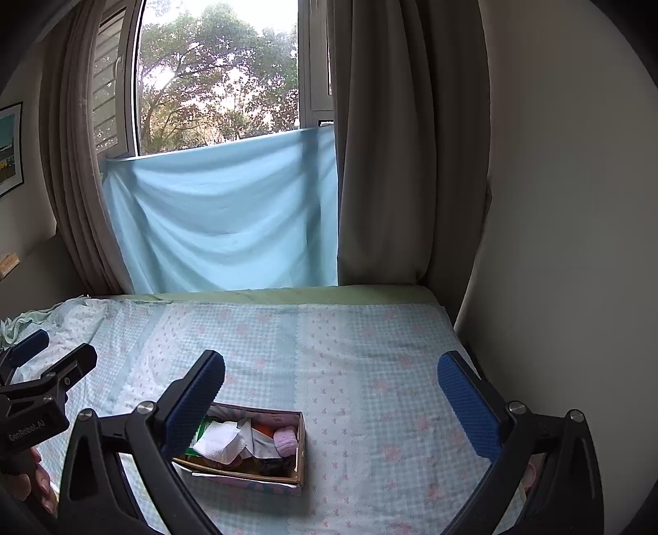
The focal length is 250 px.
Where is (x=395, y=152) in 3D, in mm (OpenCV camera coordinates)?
(212, -419, 727)

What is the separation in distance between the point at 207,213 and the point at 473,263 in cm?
119.8

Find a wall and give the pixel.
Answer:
(568, 247)

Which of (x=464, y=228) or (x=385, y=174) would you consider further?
(x=464, y=228)

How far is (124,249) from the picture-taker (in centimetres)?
104.2

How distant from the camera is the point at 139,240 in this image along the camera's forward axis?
1.099 meters

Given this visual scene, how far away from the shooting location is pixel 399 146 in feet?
2.329

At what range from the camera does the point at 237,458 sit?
0.438m

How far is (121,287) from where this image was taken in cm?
103.9

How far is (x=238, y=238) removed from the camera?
3.717ft

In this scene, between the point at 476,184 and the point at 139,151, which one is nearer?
the point at 476,184

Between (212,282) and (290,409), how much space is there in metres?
0.911

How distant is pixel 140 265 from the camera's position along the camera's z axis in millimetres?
1181

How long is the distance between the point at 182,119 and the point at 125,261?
794mm

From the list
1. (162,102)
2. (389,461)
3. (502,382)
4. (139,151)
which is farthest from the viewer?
(139,151)

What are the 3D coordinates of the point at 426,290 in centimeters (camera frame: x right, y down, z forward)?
(40.2, 3.9, 99.7)

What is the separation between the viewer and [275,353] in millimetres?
754

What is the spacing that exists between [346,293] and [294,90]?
89.0 cm
